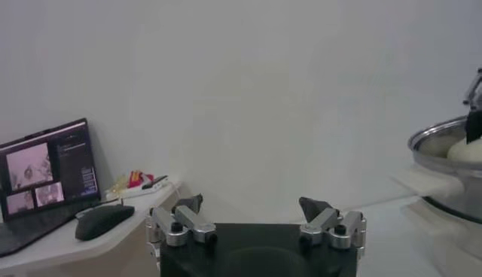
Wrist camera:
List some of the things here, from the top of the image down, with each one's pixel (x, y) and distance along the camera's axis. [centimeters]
silver metal pot: [429, 147]; 42.2 cm
black laptop: [47, 177]; 76.7 cm
white power strip: [137, 191]; 65.7 cm
black computer mouse: [96, 222]; 45.1 cm

